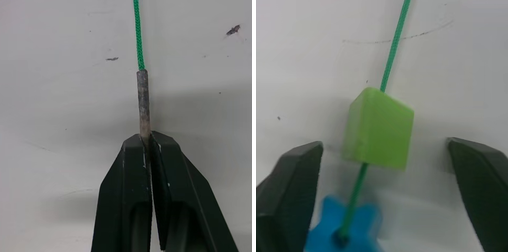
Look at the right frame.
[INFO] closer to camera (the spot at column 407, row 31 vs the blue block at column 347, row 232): the blue block at column 347, row 232
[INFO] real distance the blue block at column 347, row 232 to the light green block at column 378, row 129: 0.043m
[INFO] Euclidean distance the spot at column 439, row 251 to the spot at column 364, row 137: 0.058m
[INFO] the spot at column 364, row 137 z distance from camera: 0.080m
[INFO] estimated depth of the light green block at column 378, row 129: 0.084m
